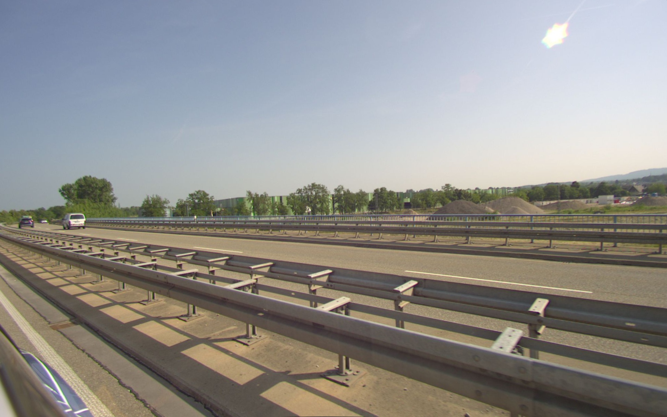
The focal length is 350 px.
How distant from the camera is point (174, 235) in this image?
86.0 ft

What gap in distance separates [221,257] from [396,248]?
6.88 m

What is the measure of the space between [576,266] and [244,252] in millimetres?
11268

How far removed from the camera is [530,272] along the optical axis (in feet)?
28.1

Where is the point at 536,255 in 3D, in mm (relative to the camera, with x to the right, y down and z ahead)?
(6522, 1463, 10852)

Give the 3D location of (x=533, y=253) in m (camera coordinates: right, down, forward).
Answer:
(6.44, 1.42, 10.89)

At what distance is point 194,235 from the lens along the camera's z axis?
25.3 meters

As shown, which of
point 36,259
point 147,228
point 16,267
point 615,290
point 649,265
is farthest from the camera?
point 147,228

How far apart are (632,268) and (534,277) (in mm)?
2964

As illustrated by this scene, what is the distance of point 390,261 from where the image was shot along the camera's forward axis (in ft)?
35.9

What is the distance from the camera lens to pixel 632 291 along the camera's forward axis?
6.57 metres

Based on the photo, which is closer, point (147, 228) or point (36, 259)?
point (36, 259)

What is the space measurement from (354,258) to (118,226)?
38.5 metres

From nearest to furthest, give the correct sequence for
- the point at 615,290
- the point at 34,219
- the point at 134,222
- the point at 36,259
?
the point at 615,290 < the point at 36,259 < the point at 134,222 < the point at 34,219

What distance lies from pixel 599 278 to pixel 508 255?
11.8 ft

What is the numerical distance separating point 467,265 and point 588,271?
279 centimetres

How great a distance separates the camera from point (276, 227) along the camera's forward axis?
20.2 metres

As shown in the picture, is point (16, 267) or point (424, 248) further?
point (424, 248)

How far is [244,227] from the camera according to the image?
22286mm

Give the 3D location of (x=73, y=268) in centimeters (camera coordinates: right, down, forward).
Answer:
(-682, 159, 928)

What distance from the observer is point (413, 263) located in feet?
34.2

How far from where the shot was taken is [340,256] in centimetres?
1229
